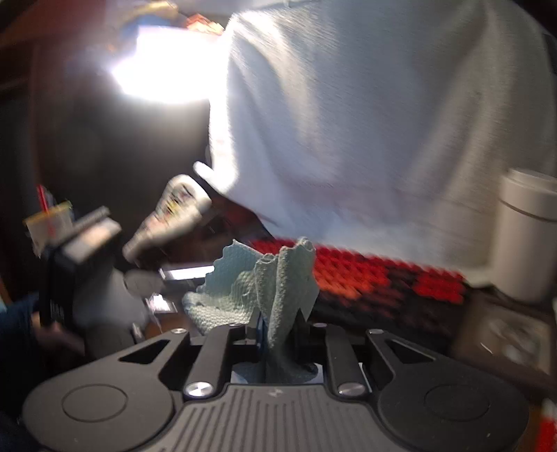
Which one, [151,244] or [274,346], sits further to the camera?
[151,244]

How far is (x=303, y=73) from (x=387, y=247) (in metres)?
0.27

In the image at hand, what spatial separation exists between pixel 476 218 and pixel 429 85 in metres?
0.18

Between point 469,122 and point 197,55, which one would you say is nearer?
point 469,122

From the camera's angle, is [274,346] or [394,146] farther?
[394,146]

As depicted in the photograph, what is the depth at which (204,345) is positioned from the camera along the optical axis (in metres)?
0.08

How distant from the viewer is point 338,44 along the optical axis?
0.24 metres

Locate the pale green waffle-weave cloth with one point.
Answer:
(279,289)

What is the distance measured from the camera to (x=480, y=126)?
20.5cm

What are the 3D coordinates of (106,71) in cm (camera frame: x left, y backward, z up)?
(31.7, -31.4, 34.1)

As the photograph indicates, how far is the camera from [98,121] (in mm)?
342

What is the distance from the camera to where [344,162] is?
0.33m

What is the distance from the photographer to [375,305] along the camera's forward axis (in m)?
0.24

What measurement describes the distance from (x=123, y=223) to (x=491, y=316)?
0.58 metres

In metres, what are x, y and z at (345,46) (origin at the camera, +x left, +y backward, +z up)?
(-0.088, -0.239, 0.261)

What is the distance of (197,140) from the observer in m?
0.51

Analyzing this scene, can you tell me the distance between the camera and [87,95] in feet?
1.00

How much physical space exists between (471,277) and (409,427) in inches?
12.72
